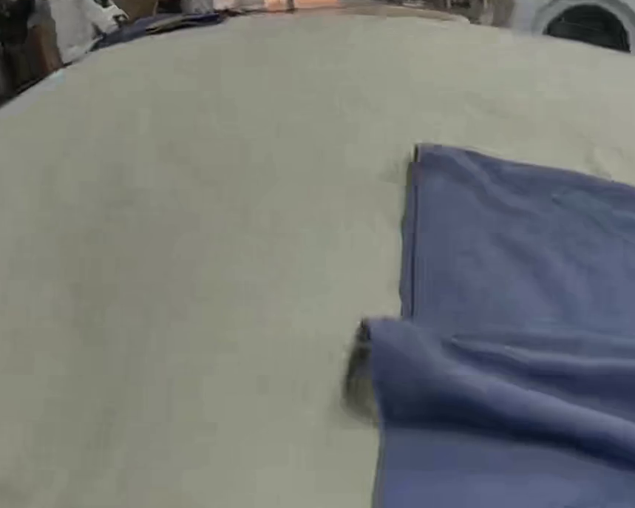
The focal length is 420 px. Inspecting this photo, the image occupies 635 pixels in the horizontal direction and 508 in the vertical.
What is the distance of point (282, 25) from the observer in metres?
0.833

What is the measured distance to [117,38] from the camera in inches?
33.63

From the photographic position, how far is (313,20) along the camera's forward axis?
0.878m

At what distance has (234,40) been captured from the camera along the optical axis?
0.724 meters
